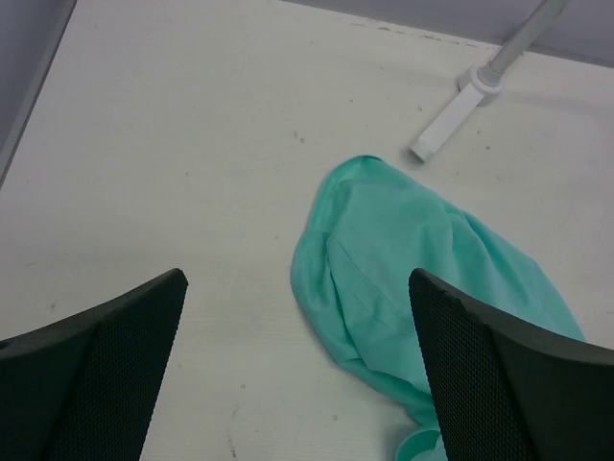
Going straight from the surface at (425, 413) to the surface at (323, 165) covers 11.5 inches.
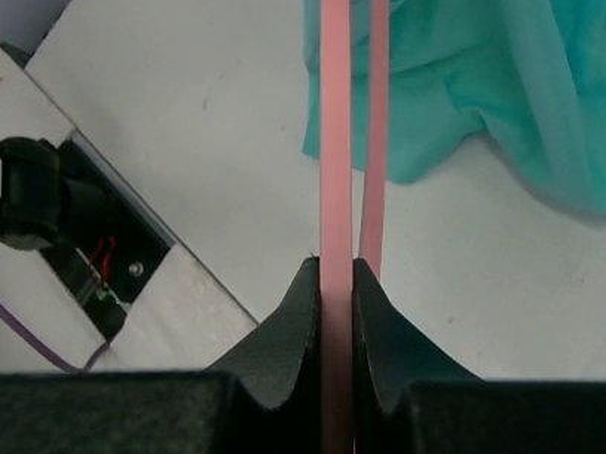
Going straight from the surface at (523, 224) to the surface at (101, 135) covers 17.9 inches.
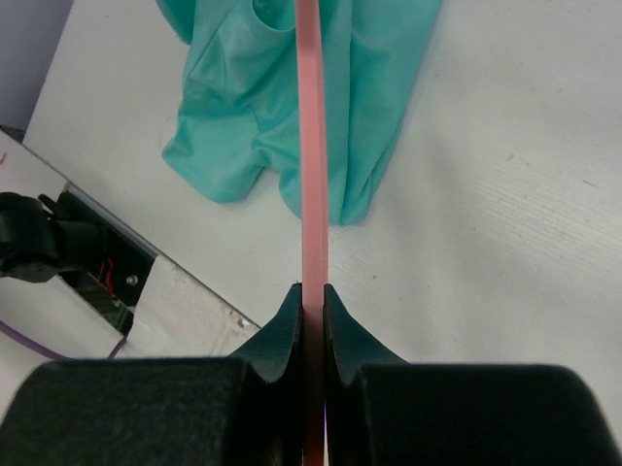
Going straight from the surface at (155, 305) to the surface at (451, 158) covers 14.9 inches.
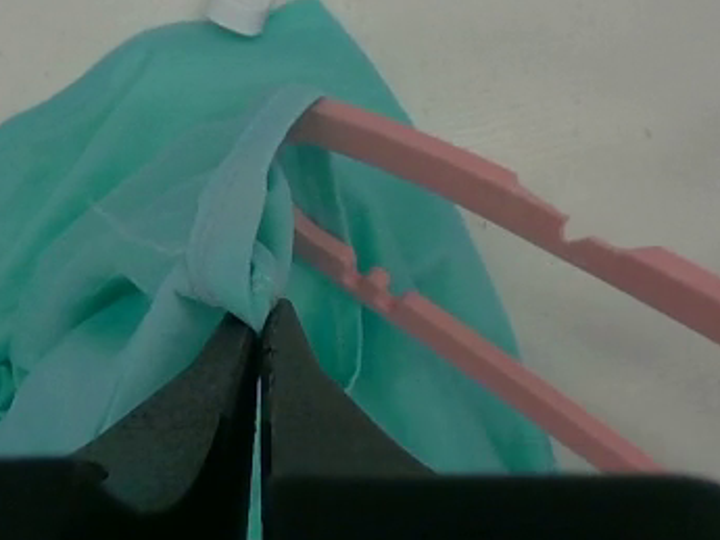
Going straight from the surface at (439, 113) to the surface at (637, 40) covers 4.6 inches.
